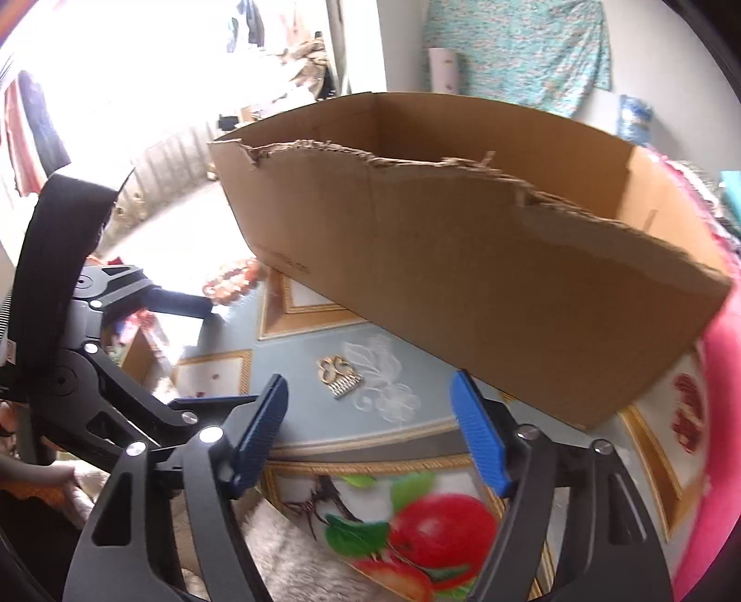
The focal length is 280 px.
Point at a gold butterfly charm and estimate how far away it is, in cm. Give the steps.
Position in the image: (338, 375)
Edges: (325, 383), (350, 364)
Span in pixels = sqrt((350 - 325)^2 + (383 - 364)^2) = 31 px
Real span: about 1.8 cm
Depth = focal length * real span / span in pixels = 280 * 1.8 / 31 = 16.3 cm
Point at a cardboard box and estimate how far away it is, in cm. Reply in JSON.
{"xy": [564, 279], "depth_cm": 7.5}
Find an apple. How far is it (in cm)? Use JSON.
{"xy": [446, 534], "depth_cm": 9.2}
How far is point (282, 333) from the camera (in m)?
0.181
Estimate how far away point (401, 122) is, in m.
0.284
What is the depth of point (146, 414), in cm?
8.4
